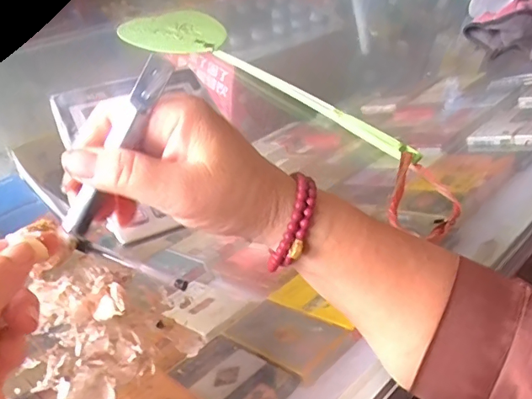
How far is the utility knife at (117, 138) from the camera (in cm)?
24.9
